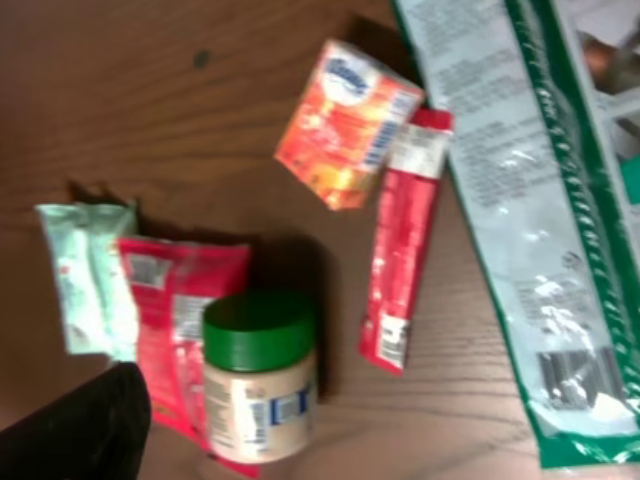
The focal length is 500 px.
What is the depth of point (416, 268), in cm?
27.3
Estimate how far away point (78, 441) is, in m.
0.075
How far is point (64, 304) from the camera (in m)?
0.372
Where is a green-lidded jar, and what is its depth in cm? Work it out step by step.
Location: (258, 322)
Opposite edges: (204, 377), (314, 377)
Span in the image = 314 - 204 = 110 px
True span ≈ 6.1 cm
Depth = focal length * true span / span in the image = 500 * 6.1 / 110 = 27.7 cm
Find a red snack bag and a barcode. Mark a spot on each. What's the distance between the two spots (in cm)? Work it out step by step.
Red snack bag: at (416, 157), depth ≈ 25.5 cm
Barcode: at (579, 371), depth ≈ 24.0 cm
Offset across the image ≈ 13.1 cm
Depth offset = 25.5 - 24.0 = 1.5 cm
Total distance = sqrt(offset across the image^2 + depth offset^2) = sqrt(13.1^2 + 1.5^2) = 13.2 cm
